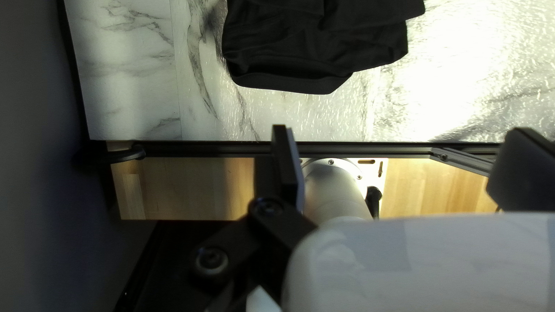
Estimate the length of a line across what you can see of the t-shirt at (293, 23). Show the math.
Physical size ≈ 24.8 cm
Opposite edges: (224, 23), (405, 23)
Size in the image = 405 − 224 = 181 px
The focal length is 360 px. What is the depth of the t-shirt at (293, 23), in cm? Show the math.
Depth = focal length × physical size / size in the image = 360 × 24.8 / 181 = 49.3 cm
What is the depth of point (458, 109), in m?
0.55
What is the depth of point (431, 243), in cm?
7.1
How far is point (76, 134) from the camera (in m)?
0.60
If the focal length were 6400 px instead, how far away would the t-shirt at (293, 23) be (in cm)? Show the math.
Depth = focal length × physical size / size in the image = 6400 × 24.8 / 181 = 876.9 cm
